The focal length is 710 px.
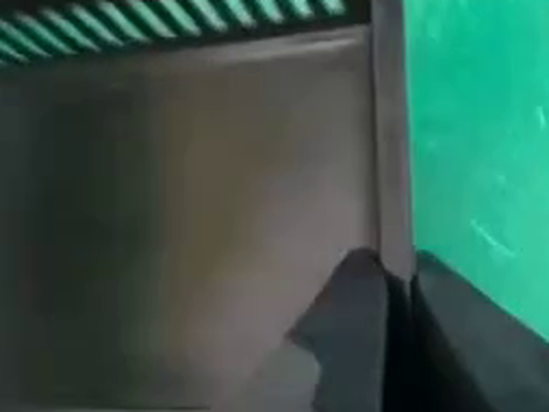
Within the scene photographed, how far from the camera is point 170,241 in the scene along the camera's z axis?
0.169 meters

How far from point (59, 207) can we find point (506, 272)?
0.109m

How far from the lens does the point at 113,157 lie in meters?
0.174

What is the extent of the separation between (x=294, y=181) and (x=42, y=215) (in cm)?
6.5

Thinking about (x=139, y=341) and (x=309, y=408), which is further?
(x=139, y=341)

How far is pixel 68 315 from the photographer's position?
17.5 cm

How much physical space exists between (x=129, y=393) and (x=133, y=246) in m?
0.034

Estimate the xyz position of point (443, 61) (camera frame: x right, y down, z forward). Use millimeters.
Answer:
(43, -36, 172)

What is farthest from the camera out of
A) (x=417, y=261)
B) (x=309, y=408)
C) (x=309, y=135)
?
(x=309, y=135)

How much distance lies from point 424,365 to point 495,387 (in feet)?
0.081

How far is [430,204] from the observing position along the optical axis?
0.555 ft

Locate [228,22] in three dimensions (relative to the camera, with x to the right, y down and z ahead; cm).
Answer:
(-1.0, -4.1, 15.7)

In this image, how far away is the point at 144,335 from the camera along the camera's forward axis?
0.553 ft

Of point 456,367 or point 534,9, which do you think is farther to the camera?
point 534,9

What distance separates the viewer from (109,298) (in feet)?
0.565

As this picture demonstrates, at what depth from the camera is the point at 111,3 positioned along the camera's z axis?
0.153m

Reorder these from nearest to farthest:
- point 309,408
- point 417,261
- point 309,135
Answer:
point 309,408, point 417,261, point 309,135

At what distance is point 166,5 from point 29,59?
1.84 inches

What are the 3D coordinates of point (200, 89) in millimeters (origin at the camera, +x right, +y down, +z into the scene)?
(-17, -28, 168)

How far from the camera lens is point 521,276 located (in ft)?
0.536

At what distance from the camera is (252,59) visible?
0.538ft

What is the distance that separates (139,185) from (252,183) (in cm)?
2.9
